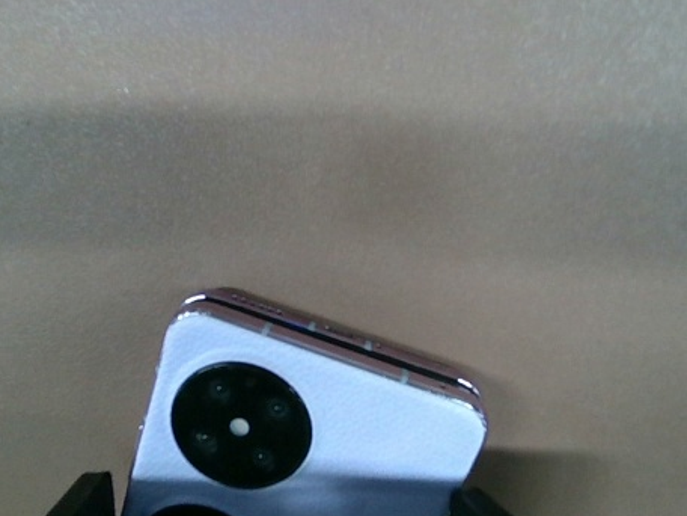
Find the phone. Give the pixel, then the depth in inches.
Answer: column 312, row 430, 5.1 inches
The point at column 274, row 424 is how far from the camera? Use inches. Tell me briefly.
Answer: Approximately 5.1 inches.
